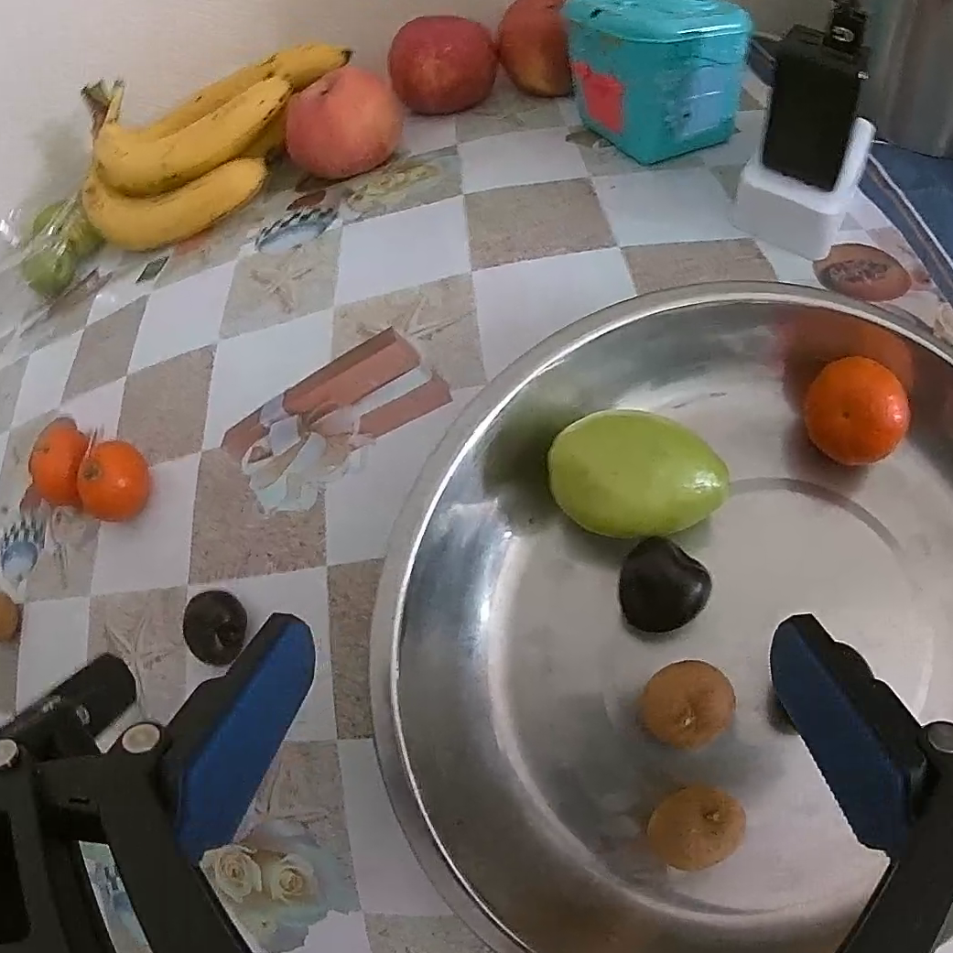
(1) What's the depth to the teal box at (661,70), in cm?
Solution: Looking through the camera, the teal box at (661,70) is about 21.4 centimetres away.
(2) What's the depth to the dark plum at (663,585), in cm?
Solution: Looking through the camera, the dark plum at (663,585) is about 15.1 centimetres away.
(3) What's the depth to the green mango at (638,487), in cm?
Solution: Looking through the camera, the green mango at (638,487) is about 15.4 centimetres away.
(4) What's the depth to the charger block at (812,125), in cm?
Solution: Looking through the camera, the charger block at (812,125) is about 18.1 centimetres away.
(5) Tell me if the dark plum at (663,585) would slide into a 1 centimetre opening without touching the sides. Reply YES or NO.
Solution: NO.
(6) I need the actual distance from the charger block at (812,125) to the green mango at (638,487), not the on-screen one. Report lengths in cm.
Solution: The real-world distance between the charger block at (812,125) and the green mango at (638,487) is approximately 17.1 centimetres.
